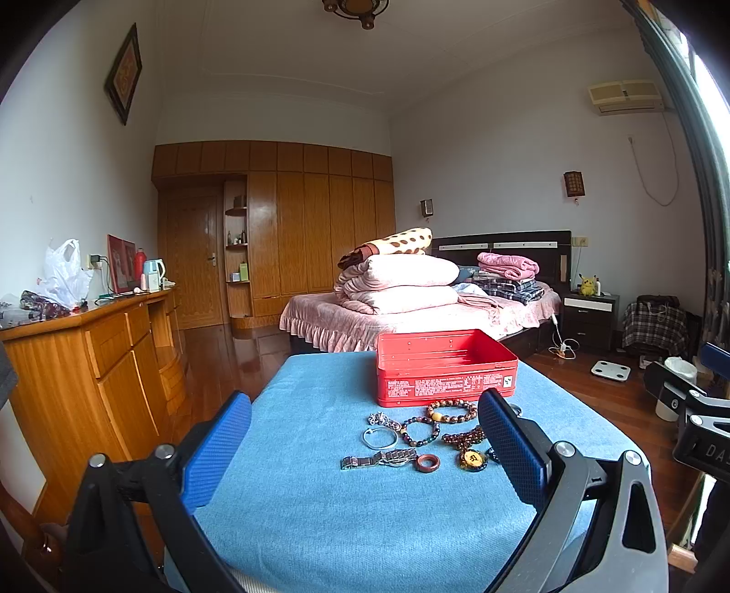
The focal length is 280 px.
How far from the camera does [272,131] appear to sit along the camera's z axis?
10.496ft

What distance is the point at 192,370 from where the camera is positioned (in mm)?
2005

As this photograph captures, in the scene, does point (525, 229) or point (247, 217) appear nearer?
point (525, 229)

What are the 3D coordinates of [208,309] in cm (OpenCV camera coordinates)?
(-225.2, -1.2, 358.6)

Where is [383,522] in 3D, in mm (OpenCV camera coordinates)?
(18, 202, 211)

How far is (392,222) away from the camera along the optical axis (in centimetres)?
432.8

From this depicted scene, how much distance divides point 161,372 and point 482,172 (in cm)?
358.0

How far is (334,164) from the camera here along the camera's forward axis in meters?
3.725

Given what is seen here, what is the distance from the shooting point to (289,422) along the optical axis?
0.407 m

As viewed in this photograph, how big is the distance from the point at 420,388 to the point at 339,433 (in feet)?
0.493

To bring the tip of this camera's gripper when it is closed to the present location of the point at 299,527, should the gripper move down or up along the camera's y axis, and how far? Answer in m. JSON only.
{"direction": "down", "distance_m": 0.173}

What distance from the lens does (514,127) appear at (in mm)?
2290

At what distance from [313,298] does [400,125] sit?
3486 mm

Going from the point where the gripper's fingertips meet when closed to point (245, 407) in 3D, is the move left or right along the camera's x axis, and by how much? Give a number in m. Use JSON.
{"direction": "left", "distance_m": 0.048}

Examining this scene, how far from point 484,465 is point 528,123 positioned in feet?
10.847

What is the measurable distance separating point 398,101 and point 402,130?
1.688 ft

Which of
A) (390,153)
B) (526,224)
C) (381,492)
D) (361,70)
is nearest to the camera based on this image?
(381,492)

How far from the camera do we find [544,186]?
2205 mm

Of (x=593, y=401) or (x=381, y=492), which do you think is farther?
(x=593, y=401)

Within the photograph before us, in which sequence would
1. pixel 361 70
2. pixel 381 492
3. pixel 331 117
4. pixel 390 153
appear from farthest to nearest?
1. pixel 390 153
2. pixel 331 117
3. pixel 361 70
4. pixel 381 492

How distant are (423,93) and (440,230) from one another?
2.221m

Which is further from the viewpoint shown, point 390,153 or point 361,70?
point 390,153

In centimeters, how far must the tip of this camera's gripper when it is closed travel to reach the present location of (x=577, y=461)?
9.8

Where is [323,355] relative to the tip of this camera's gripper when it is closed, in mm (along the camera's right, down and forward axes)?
(-107, 81, 587)

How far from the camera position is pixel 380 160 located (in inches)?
160.79

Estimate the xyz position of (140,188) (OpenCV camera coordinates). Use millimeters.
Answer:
(-2564, -1397, 2202)

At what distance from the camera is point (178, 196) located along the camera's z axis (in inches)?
123.09
